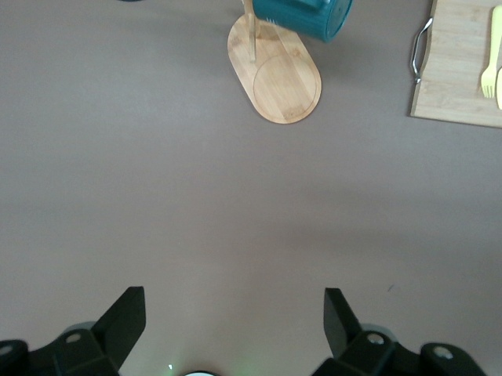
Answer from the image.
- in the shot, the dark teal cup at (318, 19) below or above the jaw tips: above
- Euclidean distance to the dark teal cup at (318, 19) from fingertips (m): 0.31
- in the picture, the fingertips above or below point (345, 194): below
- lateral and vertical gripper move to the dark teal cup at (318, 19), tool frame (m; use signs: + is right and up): 0.08, 0.24
